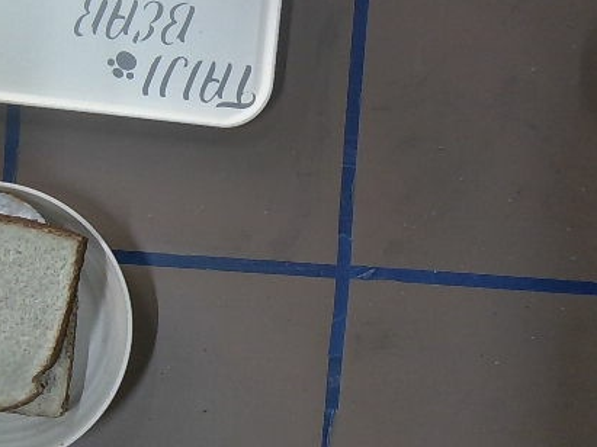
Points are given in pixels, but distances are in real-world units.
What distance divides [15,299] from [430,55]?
0.33 meters

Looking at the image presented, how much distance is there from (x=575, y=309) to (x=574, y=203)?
0.08 meters

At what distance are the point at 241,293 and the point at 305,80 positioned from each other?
0.16 metres

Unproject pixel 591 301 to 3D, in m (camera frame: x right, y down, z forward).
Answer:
(0.215, 0.057, 0.496)

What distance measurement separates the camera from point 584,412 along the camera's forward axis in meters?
0.49

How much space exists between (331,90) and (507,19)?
136 mm

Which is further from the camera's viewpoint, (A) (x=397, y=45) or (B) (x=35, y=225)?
(A) (x=397, y=45)

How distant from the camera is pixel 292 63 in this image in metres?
0.49

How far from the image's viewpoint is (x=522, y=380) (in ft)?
1.62

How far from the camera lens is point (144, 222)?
49.0 cm

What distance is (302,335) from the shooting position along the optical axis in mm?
491

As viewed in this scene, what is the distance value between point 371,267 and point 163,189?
0.16 m

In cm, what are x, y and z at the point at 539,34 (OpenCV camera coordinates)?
(17.4, -13.6, 49.7)

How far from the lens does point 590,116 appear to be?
1.632 feet

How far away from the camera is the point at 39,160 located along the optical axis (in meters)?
0.49

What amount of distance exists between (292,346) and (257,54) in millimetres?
212

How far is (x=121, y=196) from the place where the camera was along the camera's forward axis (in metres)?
0.49

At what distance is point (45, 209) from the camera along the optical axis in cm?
48.0

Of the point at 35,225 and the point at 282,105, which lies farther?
the point at 282,105

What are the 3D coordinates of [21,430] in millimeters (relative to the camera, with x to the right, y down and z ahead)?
(-202, 151, 483)

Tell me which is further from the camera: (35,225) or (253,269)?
(253,269)
